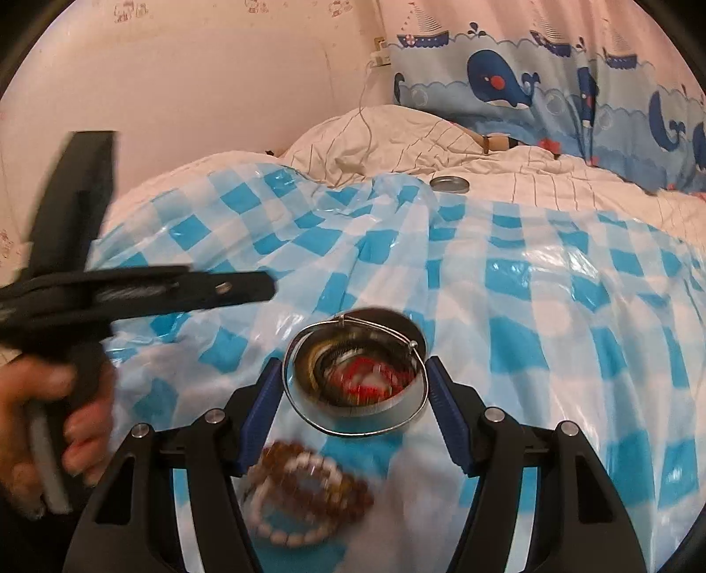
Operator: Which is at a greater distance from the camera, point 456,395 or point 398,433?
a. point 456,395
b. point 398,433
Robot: b. point 398,433
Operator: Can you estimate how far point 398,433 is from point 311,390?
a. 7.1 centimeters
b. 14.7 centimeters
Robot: a. 7.1 centimeters
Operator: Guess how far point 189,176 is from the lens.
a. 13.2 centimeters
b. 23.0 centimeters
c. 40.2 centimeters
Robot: c. 40.2 centimeters
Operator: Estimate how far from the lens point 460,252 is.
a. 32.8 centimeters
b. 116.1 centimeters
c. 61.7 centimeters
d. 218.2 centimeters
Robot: a. 32.8 centimeters
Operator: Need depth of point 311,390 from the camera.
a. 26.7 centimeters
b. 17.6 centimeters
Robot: b. 17.6 centimeters
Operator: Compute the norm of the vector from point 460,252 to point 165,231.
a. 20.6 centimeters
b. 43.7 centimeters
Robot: b. 43.7 centimeters
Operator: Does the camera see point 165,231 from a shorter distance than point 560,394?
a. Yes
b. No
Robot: b. No
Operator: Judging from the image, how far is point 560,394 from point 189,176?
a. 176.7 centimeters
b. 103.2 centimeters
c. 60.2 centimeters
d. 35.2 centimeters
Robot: c. 60.2 centimeters
